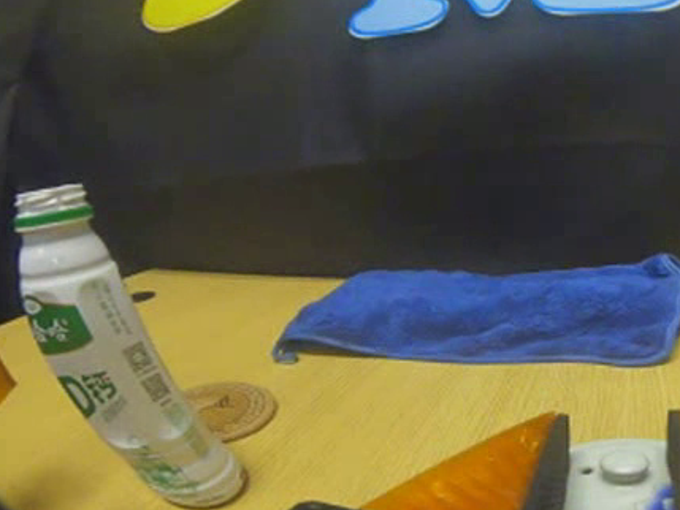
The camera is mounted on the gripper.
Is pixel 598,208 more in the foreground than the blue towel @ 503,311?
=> No.
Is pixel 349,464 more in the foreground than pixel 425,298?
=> Yes.
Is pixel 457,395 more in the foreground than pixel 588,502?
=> No.
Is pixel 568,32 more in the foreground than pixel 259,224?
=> Yes.
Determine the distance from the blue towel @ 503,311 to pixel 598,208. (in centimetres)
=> The Euclidean distance from the blue towel @ 503,311 to pixel 598,208 measures 19.5 centimetres.
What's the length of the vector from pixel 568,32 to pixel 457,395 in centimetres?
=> Pixel 568,32 and pixel 457,395 sit about 41.6 centimetres from each other.
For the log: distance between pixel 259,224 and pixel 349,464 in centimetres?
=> The distance of pixel 259,224 from pixel 349,464 is about 48.6 centimetres.
